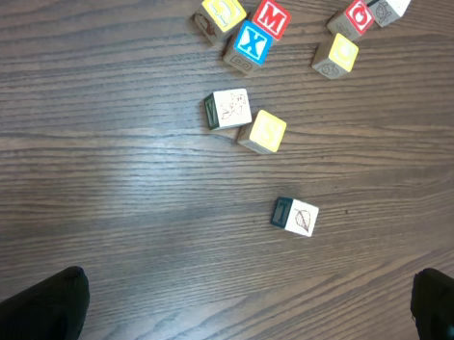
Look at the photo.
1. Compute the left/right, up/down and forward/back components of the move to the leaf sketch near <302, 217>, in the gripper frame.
Right 5.2 cm, down 9.4 cm, forward 17.6 cm
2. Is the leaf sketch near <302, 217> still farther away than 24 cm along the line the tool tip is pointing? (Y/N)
N
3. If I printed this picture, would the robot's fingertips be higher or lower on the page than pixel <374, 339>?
Higher
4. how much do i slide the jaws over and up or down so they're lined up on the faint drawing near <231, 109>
Left 1.2 cm, up 0.4 cm
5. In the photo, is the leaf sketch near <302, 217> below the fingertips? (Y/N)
N
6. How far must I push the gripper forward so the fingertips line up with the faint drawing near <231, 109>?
19.4 cm
